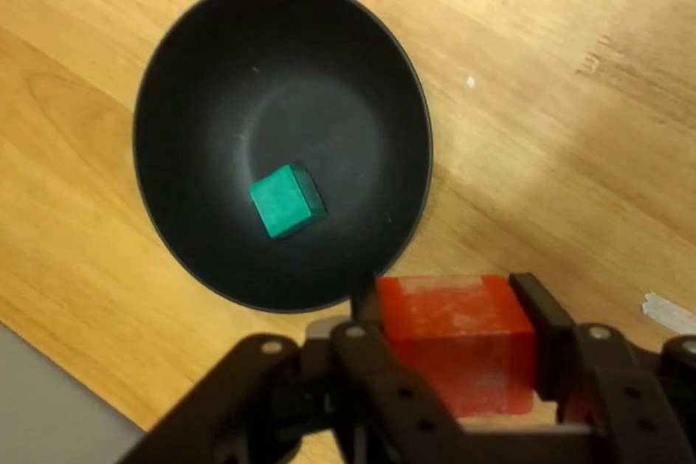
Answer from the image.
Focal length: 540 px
open gripper how much for the small teal-green blue block @ 283,201? -> 3.8 cm
Work out how far the black bowl is from the camera's viewpoint. -> 33.6 cm
What's the distance from my viewpoint to the red-orange block @ 459,325? -> 14.1 cm
Depth to the short whitish tape strip, please. -> 30.1 cm
Tell me the distance from the viewpoint to the small teal-green blue block @ 283,201. -> 32.8 cm
